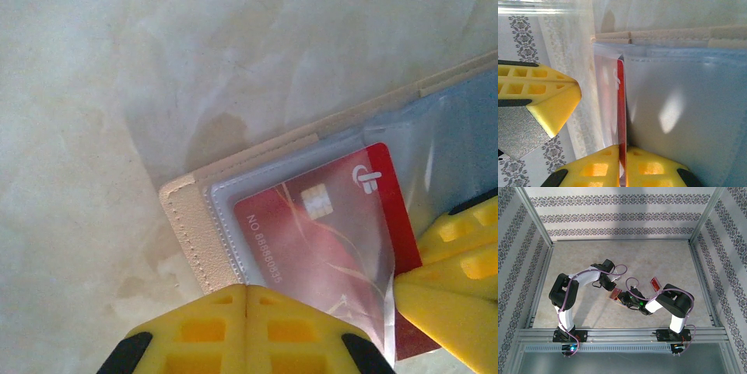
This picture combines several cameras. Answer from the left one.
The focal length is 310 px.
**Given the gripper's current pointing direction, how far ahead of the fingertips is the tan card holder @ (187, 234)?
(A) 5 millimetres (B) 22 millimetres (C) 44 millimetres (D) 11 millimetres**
B

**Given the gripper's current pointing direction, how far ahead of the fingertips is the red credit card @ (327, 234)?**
19 millimetres.

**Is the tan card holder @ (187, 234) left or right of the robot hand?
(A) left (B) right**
A

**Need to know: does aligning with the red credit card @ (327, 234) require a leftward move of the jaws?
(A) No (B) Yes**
A

